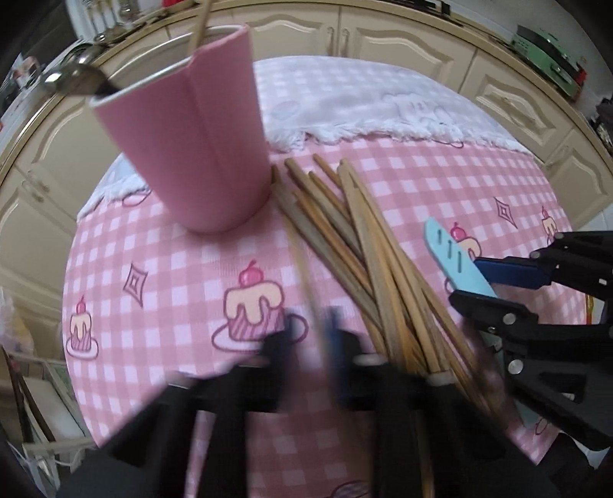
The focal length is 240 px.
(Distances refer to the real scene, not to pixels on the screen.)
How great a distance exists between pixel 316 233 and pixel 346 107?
0.140 m

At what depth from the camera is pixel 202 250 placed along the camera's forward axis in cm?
14.2

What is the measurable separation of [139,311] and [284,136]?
16.9 centimetres

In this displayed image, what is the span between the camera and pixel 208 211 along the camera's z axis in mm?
125

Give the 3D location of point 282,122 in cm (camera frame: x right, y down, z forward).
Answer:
(-2.3, -11.7, 18.2)

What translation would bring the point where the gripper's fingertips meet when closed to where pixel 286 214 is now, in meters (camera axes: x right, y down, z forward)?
(-0.015, -0.062, 0.020)

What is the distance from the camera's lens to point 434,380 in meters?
0.068

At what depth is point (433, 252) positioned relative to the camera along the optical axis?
0.454ft

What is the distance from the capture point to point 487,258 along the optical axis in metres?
0.133

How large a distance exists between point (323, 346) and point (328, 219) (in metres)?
0.077

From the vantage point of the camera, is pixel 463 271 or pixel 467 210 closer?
pixel 463 271

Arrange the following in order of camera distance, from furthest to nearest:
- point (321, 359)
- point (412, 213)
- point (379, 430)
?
1. point (412, 213)
2. point (321, 359)
3. point (379, 430)

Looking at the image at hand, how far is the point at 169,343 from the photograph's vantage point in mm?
119

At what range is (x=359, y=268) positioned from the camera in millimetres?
134

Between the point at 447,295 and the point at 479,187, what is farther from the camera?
the point at 479,187

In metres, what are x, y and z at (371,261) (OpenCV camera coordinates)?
(0.035, 0.003, 0.130)

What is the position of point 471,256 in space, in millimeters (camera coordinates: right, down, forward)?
(116, 1, 140)

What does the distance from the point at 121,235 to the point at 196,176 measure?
0.112 m

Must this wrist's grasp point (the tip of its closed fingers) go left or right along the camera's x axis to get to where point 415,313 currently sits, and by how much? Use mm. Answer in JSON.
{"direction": "right", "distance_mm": 59}

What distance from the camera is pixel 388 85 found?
0.217 metres

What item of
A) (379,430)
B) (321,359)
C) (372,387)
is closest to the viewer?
(379,430)

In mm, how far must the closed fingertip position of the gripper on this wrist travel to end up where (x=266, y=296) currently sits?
27

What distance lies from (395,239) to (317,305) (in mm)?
62

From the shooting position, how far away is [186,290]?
0.132m

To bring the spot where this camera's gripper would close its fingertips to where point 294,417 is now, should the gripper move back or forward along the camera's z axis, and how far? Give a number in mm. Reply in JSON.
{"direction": "back", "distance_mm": 25}

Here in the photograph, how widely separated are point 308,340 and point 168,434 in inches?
3.46
